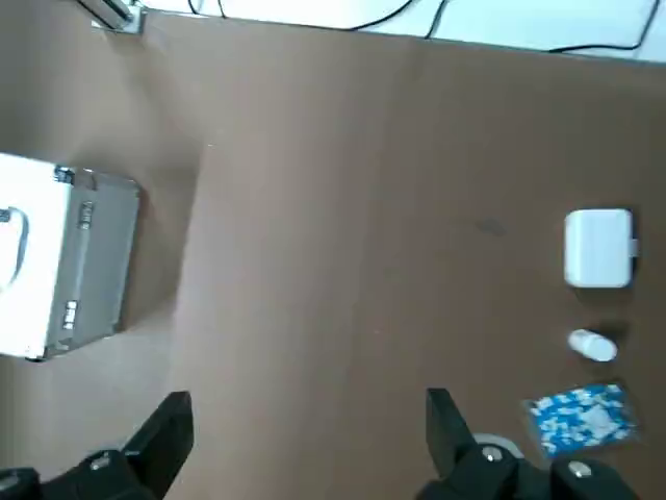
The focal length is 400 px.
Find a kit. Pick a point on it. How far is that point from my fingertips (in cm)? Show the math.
Where the fingertips would meet: at (312, 393), depth ~ 15.6 cm
Kit: at (63, 271), depth ~ 50.0 cm
Ahead = object depth - fingertip depth = 50.0 - 15.6 = 34.4 cm
Right of the fingertips ~ -33.0 cm
Down from the fingertips ~ -3.0 cm
Total distance = sqrt(ahead**2 + right**2 + down**2) = sqrt(34.4**2 + (-33.0)**2 + (-3.0)**2) = 47.8 cm
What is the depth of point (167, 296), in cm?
63.5
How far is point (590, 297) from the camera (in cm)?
58.0
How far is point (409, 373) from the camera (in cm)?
60.5
